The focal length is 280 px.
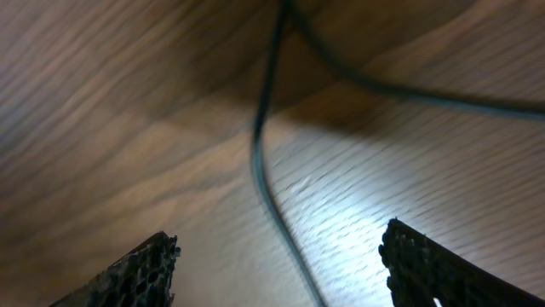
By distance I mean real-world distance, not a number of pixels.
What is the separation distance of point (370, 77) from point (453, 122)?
0.043 meters

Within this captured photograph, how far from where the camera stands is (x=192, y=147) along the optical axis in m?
0.147

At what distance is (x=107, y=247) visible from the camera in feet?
0.569

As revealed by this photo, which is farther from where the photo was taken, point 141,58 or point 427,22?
point 141,58

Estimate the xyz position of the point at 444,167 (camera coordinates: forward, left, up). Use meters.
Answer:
(0.130, -0.082, -0.007)

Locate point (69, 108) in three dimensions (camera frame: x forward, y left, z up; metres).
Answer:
(0.152, 0.111, 0.024)

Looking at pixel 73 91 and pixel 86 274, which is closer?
pixel 73 91

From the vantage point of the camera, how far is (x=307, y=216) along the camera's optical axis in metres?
0.147

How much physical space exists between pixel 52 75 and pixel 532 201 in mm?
249

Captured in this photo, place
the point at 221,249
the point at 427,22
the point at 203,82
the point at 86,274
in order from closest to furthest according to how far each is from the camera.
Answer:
the point at 427,22, the point at 203,82, the point at 221,249, the point at 86,274

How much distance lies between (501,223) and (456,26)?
3.75 inches

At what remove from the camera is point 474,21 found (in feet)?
0.370

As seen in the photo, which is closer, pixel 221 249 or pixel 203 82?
pixel 203 82

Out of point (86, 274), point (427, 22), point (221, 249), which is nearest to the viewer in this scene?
point (427, 22)

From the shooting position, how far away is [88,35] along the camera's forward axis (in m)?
0.139

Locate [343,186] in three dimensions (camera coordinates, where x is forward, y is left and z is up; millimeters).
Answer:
(140, -37, -17)

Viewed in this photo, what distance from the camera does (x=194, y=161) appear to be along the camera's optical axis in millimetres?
149

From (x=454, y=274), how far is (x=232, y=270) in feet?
0.419

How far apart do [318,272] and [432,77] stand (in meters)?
0.115

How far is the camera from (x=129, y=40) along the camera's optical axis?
0.449ft

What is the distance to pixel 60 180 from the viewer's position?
0.165 meters

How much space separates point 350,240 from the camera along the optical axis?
0.147m
